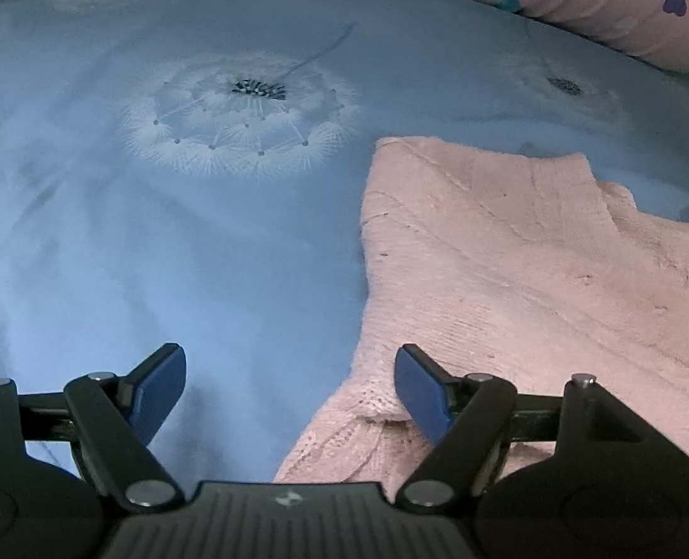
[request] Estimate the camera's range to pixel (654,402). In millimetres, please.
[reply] 181 millimetres.
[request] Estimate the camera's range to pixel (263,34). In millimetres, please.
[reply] 415 millimetres.
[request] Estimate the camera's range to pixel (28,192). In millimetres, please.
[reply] 239 millimetres.
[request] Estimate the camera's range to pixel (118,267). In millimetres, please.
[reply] 218 millimetres.
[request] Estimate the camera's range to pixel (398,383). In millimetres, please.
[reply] 145 millimetres.
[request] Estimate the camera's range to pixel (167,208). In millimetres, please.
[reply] 247 millimetres.
